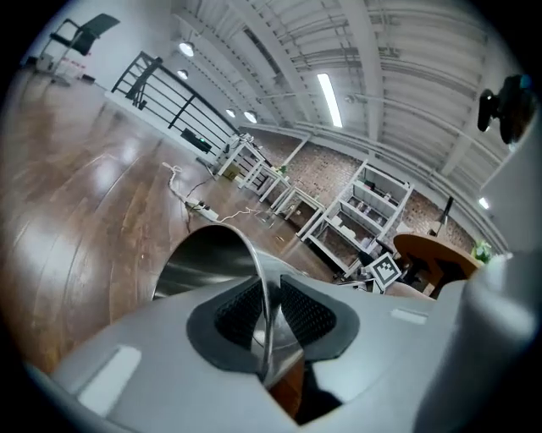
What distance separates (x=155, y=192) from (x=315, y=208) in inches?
96.80

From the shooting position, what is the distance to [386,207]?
5.871ft

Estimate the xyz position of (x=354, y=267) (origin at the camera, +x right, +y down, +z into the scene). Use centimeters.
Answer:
(127.7, 83.3, 165.3)

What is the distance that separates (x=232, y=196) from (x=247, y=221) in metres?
0.532

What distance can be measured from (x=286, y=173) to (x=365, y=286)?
385.2 centimetres

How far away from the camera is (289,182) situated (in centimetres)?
364.6

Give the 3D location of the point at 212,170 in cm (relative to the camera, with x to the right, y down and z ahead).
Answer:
(-96.9, -71.3, 195.7)

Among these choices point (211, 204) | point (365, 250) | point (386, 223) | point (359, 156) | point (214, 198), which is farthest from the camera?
point (359, 156)

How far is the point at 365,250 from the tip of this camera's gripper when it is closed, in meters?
2.199

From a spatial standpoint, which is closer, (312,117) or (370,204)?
(370,204)

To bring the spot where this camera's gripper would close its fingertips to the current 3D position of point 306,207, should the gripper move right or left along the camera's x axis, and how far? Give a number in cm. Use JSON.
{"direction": "right", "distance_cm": 89.7}

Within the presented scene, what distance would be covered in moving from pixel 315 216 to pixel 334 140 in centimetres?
261.2

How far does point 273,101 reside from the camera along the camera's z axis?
12.246 ft

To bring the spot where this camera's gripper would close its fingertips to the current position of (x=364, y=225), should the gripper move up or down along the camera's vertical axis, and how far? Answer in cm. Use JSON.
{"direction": "down", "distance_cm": 19.0}

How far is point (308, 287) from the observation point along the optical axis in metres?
0.072

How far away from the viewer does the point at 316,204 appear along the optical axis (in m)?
2.373

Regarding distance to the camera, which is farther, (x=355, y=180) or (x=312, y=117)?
(x=312, y=117)

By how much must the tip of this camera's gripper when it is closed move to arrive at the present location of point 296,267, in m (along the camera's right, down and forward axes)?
(0.209, 0.398, 0.884)

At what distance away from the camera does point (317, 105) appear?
2759 millimetres

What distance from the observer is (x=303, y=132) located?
12.445ft

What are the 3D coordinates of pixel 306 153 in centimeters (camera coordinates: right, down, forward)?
(111.8, -183.7, 362.7)

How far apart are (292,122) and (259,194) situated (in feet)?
10.273

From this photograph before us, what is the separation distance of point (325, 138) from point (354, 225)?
278.1cm

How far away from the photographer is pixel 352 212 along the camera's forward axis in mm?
2123

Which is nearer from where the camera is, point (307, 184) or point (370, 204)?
point (370, 204)

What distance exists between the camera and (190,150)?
2.236 meters

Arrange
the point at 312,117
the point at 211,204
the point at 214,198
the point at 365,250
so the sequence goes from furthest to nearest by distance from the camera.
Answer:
1. the point at 312,117
2. the point at 365,250
3. the point at 214,198
4. the point at 211,204
